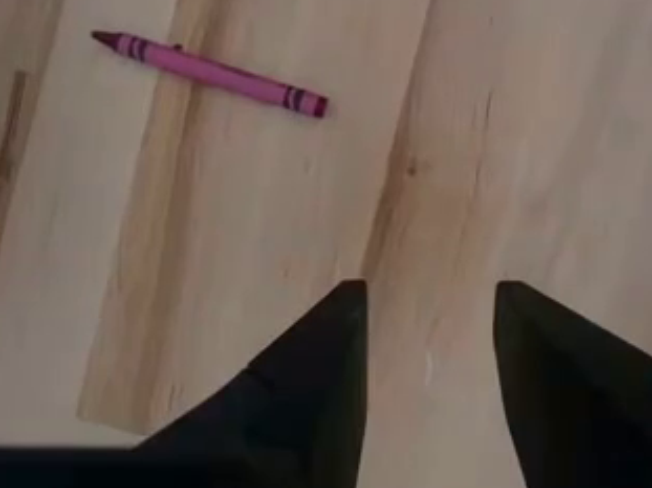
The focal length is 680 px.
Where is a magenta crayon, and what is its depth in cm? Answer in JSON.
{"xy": [210, 74], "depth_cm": 25.2}
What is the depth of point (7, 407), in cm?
26.3
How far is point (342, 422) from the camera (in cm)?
7.6
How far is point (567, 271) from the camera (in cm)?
25.8
